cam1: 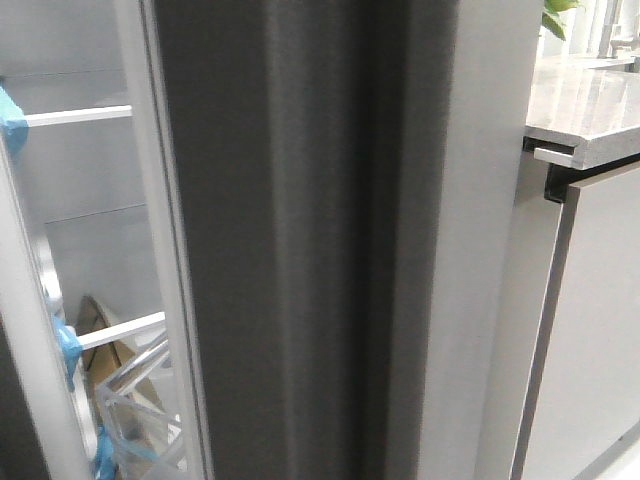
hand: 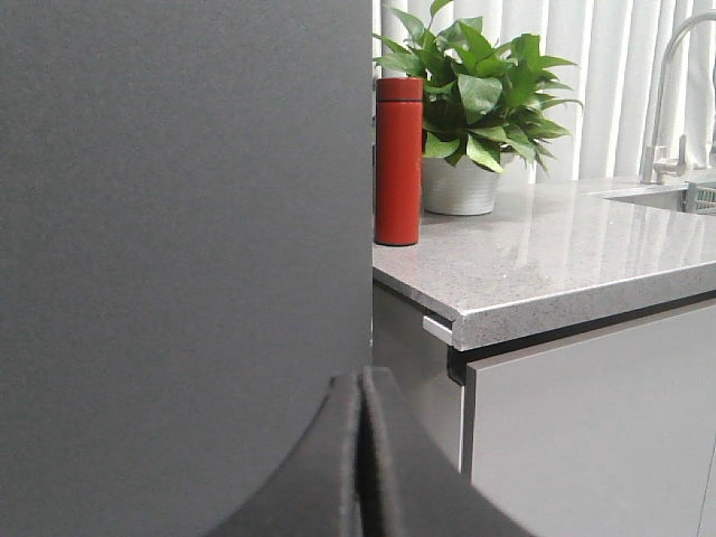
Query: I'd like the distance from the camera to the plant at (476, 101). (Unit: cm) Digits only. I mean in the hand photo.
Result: 85
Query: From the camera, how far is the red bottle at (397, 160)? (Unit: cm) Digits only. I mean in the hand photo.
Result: 75
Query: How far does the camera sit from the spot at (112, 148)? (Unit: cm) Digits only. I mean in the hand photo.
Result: 33
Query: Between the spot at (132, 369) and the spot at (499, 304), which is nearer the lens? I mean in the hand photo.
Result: spot at (132, 369)
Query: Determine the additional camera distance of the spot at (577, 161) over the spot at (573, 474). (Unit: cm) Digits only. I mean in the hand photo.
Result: 79
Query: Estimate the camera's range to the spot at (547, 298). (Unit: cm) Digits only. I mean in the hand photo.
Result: 60
